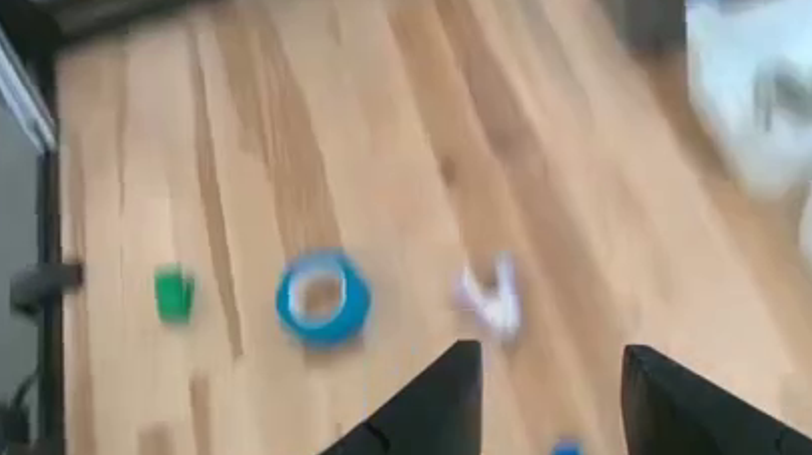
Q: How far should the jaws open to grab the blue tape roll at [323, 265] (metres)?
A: 0.061
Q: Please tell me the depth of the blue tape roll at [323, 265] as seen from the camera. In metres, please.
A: 0.463
